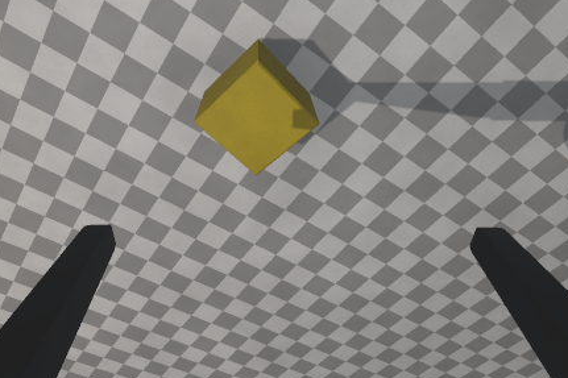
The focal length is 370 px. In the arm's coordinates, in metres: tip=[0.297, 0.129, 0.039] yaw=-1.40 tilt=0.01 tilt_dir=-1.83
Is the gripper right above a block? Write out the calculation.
Block: pixel (256, 109)
Where the gripper would land: (279, 111)
Offset right in the image ≈ -0.012 m
Offset up in the image ≈ 0.001 m
Image right, in the arm's axes = (cos(yaw), sin(yaw)) = (cos(-1.40), sin(-1.40)) = (0.170, -0.985)
Image up, in the arm's axes = (-sin(yaw), cos(yaw)) = (0.985, 0.170)
Move = offset right · image right + offset up · image up = -0.012 · (0.170, -0.985) + 0.001 · (0.985, 0.170) = (-0.001, 0.012) m
Goal = tip + move = (0.297, 0.129) + (-0.001, 0.012) = (0.296, 0.141) m
Distance to move = √((-0.001)² + 0.012²) = 0.012 m
Lined up (within 0.02 m)? 0.012 < 0.02, so yes
